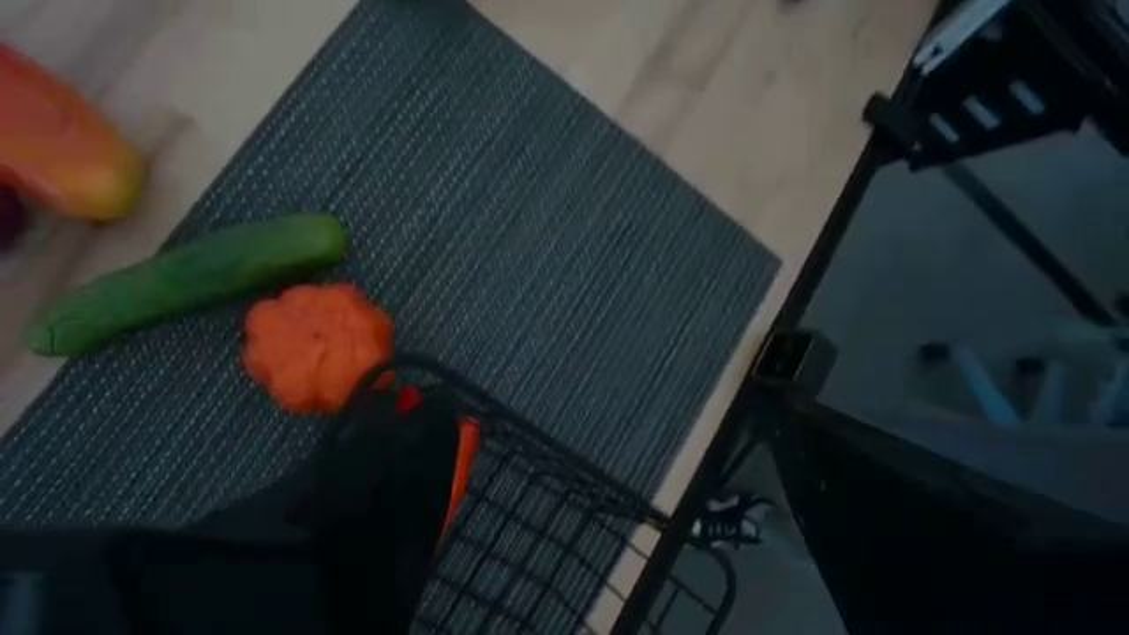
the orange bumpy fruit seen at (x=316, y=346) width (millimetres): 70
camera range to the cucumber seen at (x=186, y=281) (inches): 12
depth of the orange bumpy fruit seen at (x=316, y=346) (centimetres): 30
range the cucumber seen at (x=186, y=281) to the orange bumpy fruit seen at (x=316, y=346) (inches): 3
